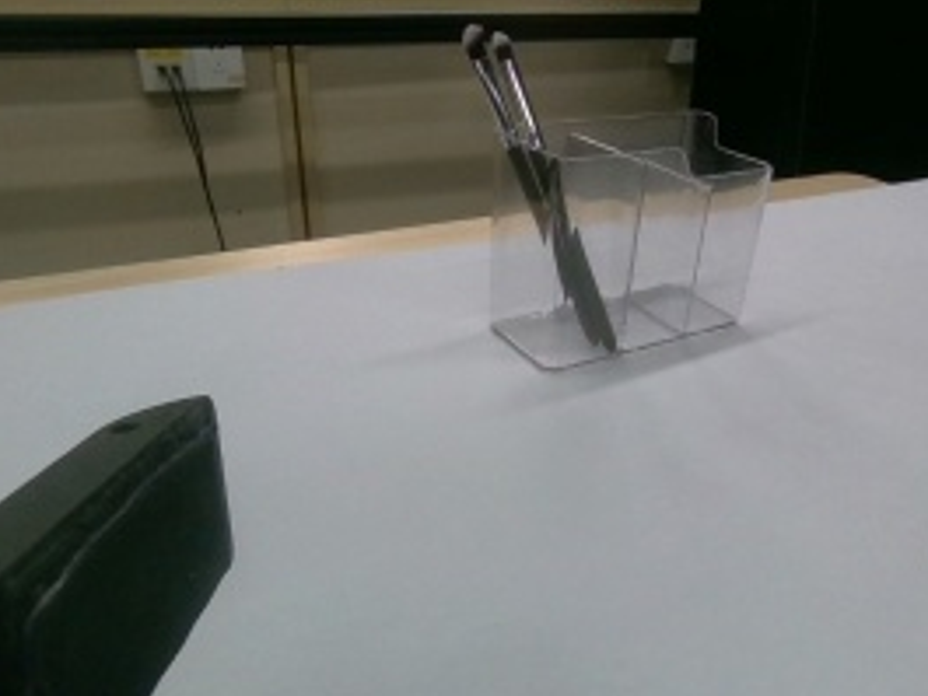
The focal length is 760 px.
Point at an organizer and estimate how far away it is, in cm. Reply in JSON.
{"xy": [660, 190], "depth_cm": 33.3}
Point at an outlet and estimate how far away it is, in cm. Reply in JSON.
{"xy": [211, 68], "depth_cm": 130.2}
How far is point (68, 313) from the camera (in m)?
0.388
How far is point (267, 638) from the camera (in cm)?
21.6
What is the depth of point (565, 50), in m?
1.664
